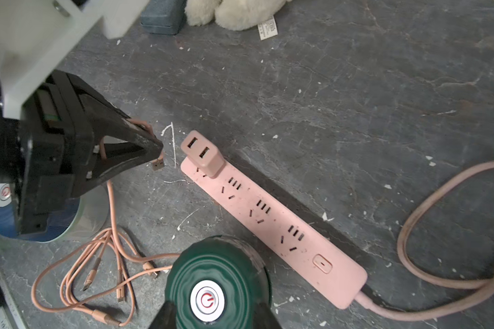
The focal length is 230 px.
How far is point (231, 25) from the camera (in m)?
0.339
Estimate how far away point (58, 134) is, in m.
0.113
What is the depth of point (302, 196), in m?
0.279
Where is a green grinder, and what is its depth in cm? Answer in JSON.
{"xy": [219, 282], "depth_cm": 16.9}
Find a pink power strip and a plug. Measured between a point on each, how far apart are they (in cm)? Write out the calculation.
Pink power strip: at (315, 258), depth ≈ 23.4 cm
Plug: at (203, 152), depth ≈ 24.2 cm
Gap across the image ≈ 15.3 cm
Depth gap = 24.2 − 23.4 = 0.8 cm
Total distance = √(gap across the image² + depth gap²) = √(15.3² + 0.8²) = 15.3 cm
